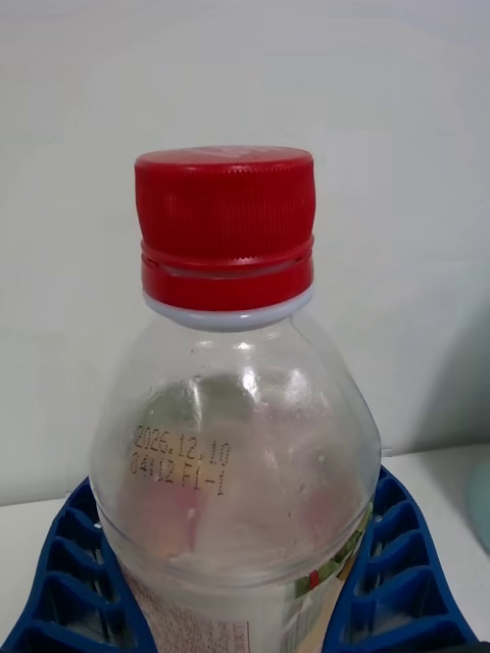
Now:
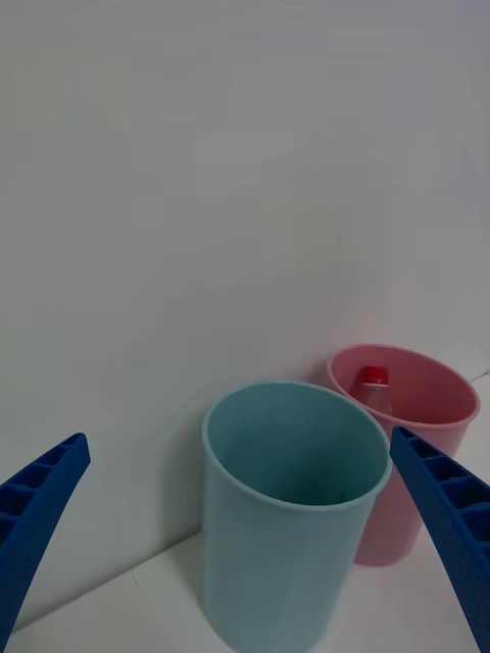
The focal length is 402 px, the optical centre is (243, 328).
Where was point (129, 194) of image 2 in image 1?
out of view
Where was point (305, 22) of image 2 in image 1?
out of view
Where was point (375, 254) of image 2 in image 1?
out of view
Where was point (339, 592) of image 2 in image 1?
out of view
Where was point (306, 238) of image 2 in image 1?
out of view
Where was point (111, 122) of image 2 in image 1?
out of view
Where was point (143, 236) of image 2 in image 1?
out of view
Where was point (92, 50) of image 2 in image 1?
out of view
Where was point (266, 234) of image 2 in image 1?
out of view
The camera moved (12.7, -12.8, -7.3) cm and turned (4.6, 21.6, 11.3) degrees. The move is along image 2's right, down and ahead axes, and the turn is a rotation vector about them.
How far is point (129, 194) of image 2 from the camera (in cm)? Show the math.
Same point in image 1: out of view, so can't triangulate
Depth ≈ 29.4 cm
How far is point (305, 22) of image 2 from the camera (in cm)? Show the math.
Same point in image 1: out of view, so can't triangulate
Depth ≈ 32.8 cm
